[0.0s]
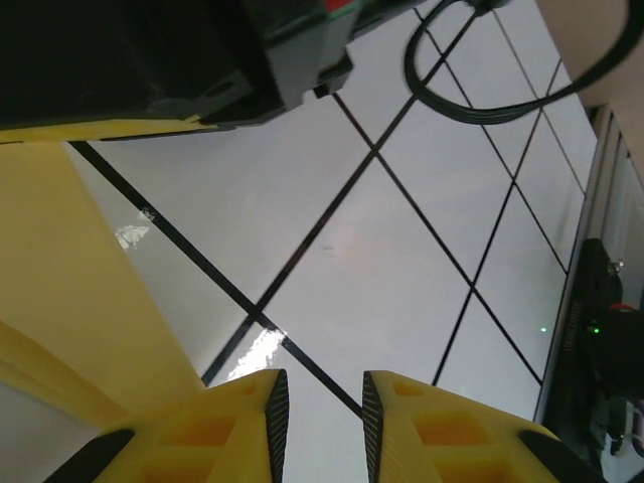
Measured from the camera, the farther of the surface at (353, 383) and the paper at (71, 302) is the surface at (353, 383).
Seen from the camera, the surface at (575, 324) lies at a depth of 29.8 cm.
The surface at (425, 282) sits 20.3 cm from the camera.
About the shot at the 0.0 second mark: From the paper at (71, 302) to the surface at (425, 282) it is 15.5 cm.
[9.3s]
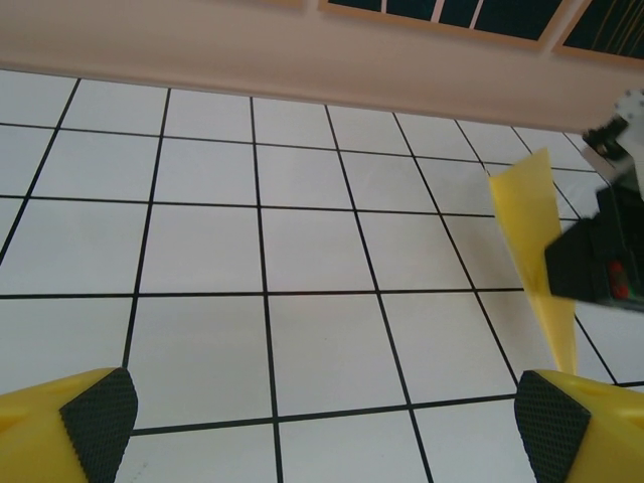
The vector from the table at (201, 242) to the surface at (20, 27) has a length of 35.3 cm.
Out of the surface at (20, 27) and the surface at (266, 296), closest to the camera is the surface at (266, 296).
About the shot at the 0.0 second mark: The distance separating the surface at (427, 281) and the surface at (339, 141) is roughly 8.4 cm.
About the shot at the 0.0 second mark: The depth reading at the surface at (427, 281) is 20.4 cm.
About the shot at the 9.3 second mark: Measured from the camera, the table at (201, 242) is 34.9 cm away.
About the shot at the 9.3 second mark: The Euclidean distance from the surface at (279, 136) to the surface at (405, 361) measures 29.1 cm.
